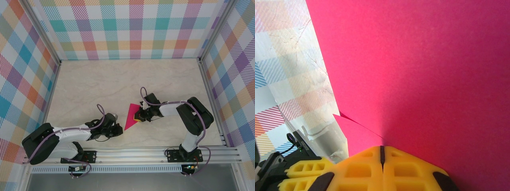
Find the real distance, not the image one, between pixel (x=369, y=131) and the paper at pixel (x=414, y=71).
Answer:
5.7 cm.
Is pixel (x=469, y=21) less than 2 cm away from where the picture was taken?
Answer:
No.
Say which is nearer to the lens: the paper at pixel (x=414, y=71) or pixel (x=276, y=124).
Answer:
The paper at pixel (x=414, y=71).
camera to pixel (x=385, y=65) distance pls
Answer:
6.4 cm.
